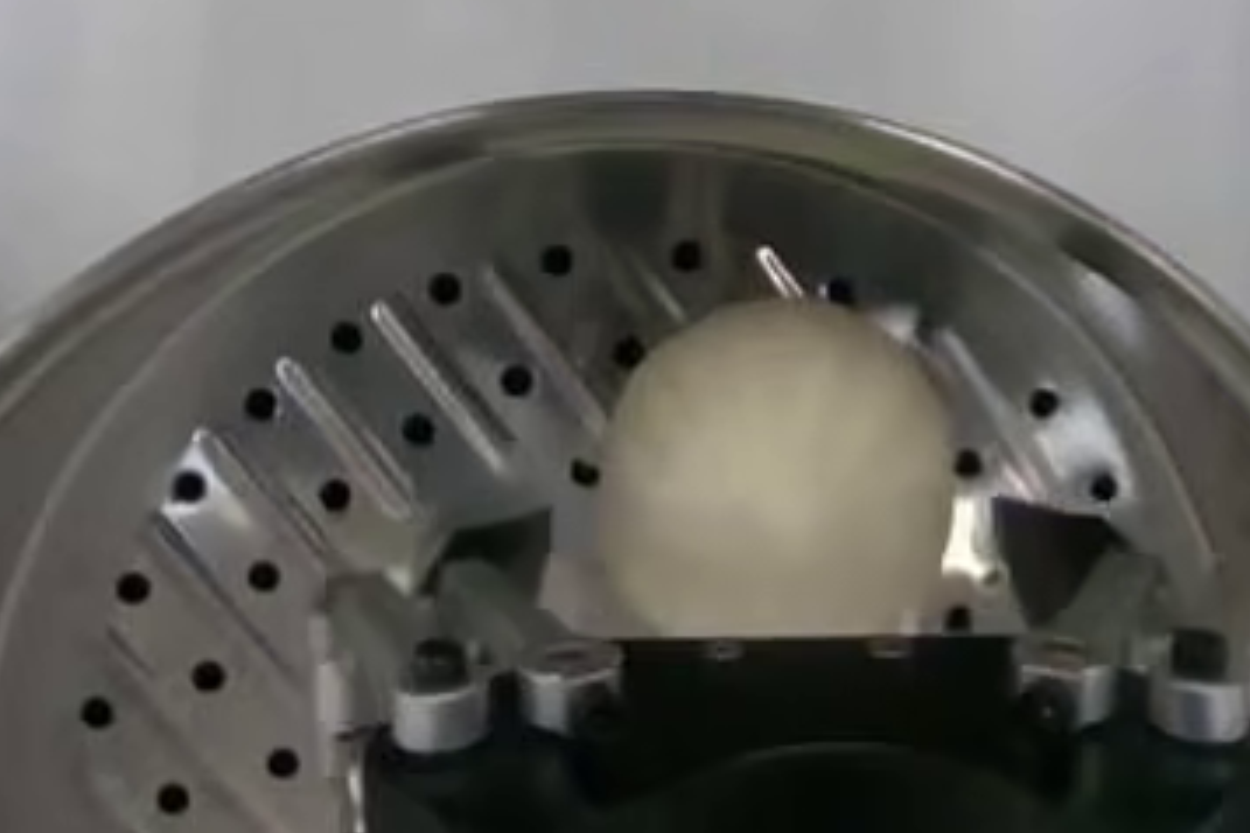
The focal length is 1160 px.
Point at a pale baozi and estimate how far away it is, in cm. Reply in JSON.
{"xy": [772, 467], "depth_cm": 20.9}
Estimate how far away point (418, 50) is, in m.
0.385
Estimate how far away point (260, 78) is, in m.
0.379
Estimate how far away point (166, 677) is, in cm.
24.6
